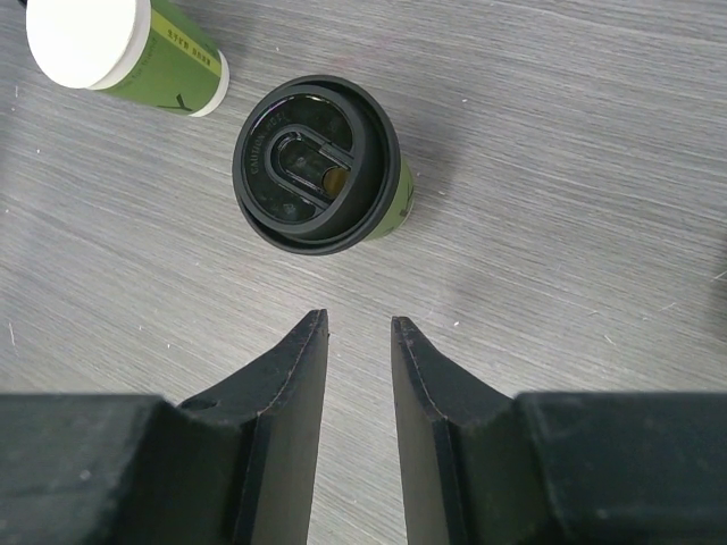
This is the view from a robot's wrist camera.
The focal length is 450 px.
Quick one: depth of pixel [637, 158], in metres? 0.270 m.
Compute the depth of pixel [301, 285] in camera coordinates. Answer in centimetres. 34.5 cm.
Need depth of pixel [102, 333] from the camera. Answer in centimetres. 41.2 cm.
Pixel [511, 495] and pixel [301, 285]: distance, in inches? 12.3 in.
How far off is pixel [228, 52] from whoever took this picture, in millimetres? 361 mm.
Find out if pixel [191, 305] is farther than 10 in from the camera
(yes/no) Yes.
